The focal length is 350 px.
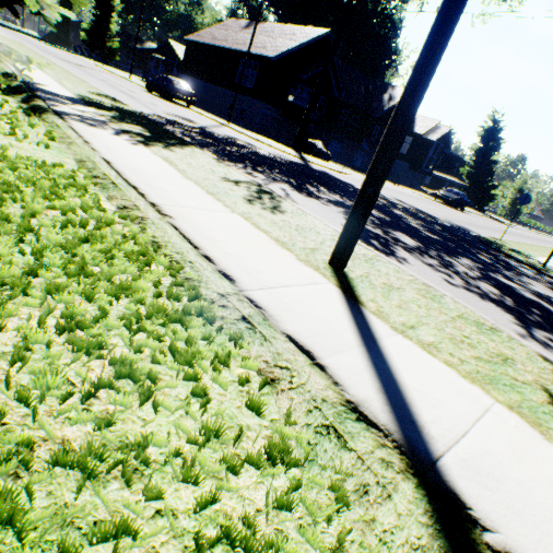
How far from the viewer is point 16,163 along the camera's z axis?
3724 millimetres

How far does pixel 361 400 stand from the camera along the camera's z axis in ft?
6.68

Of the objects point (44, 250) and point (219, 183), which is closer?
point (44, 250)

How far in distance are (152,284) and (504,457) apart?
2.39m

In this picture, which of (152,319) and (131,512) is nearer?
(131,512)

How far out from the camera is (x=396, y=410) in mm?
2064

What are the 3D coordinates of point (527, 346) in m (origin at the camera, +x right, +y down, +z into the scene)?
(2.81, 0.78, 3.87)

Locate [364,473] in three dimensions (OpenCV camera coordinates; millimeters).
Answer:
(401, 887, 1610)

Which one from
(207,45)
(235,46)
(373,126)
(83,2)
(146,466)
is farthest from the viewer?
(373,126)

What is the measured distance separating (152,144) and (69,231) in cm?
483

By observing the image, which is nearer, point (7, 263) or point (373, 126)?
point (7, 263)

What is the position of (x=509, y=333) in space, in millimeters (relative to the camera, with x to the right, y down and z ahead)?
(2751, 668, 4067)

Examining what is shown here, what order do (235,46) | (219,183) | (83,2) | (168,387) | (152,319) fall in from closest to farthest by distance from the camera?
(168,387)
(152,319)
(83,2)
(219,183)
(235,46)

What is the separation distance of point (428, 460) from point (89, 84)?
55.7 feet

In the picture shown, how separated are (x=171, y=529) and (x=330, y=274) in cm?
282

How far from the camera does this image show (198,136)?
12.1 metres

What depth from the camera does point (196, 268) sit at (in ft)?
9.24

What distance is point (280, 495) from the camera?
1410 millimetres

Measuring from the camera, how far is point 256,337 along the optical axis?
7.48ft

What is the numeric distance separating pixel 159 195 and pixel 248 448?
336 cm

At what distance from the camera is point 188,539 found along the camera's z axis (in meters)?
1.23

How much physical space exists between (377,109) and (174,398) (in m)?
43.3

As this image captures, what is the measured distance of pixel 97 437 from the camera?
4.72 feet
